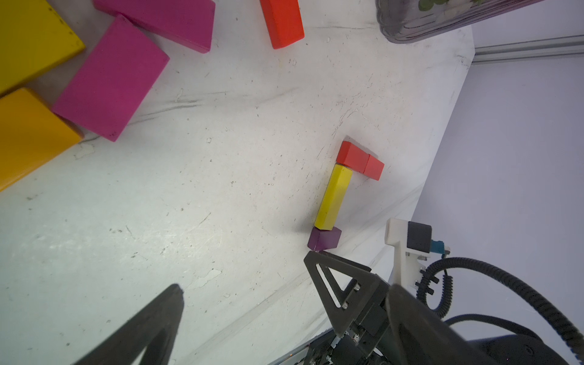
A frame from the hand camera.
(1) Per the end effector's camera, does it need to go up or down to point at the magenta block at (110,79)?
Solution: Up, in its own frame.
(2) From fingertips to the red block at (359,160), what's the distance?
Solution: Around 24.4 cm, I'd say.
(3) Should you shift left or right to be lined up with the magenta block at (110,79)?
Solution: Left!
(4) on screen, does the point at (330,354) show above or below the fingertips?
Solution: The point at (330,354) appears below the fingertips in the picture.
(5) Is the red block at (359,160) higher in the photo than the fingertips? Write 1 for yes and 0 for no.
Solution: 1.
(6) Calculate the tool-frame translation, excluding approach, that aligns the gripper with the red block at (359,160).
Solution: Shift 10.6 cm right and 2.4 cm down.
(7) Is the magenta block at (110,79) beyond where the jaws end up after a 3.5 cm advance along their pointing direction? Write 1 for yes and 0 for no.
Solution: 1
